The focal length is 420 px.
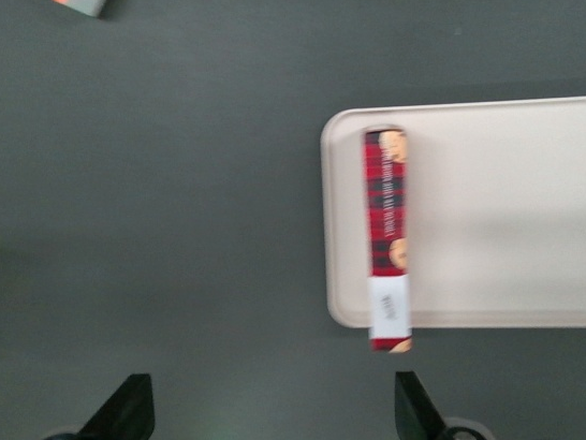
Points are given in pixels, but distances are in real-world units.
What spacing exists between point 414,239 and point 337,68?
0.207m

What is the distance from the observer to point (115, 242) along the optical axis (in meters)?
0.524

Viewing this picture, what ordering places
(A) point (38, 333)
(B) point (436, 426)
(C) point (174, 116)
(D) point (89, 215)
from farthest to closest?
(A) point (38, 333), (D) point (89, 215), (C) point (174, 116), (B) point (436, 426)

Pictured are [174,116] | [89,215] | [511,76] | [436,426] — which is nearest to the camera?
[436,426]

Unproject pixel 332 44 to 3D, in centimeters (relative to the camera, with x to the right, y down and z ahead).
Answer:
(4.1, -18.2, 44.0)

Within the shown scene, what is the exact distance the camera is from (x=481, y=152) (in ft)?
1.459

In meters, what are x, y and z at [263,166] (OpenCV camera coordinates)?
(-0.033, -0.060, 0.479)

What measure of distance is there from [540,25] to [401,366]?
1.333 feet

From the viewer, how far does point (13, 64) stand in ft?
1.594

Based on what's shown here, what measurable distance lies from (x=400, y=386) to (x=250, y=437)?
0.515m

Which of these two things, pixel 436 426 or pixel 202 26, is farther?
pixel 202 26

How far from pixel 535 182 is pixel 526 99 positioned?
0.290ft

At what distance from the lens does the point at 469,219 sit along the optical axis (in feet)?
1.514

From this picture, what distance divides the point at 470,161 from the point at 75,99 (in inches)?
17.66

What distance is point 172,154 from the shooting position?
488mm

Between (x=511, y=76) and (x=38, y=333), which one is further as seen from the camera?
(x=38, y=333)

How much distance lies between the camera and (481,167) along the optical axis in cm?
44.8

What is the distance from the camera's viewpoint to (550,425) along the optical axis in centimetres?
51.1

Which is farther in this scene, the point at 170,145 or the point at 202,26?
the point at 170,145

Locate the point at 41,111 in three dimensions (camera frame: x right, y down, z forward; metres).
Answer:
(-0.293, -0.126, 0.495)

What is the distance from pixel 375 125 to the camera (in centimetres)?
45.1

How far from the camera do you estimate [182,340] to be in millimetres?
547
